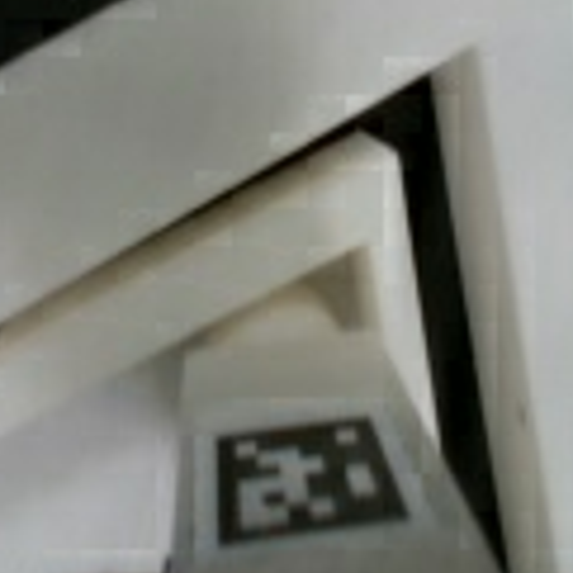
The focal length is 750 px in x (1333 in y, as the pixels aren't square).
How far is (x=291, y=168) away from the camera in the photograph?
11.8 cm

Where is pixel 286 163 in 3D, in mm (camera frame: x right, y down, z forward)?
(0, -11, 119)

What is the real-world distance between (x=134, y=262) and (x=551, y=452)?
69mm

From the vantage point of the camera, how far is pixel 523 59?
114 millimetres

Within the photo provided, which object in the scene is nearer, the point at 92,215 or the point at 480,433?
the point at 92,215

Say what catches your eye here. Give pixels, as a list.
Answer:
- leg [310,499]

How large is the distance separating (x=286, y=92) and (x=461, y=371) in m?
0.054

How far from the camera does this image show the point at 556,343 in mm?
121

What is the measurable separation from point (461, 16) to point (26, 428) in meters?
0.087

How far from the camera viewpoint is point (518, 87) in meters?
0.115

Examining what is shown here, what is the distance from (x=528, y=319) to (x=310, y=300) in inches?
1.38

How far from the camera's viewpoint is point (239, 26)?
4.28 inches

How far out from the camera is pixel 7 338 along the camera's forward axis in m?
0.113

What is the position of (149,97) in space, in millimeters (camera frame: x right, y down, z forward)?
(-20, -16, 108)

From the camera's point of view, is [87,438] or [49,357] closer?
[49,357]

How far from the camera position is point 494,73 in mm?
114

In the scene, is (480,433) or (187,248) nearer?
(187,248)

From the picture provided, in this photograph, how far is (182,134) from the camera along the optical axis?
11.0 cm
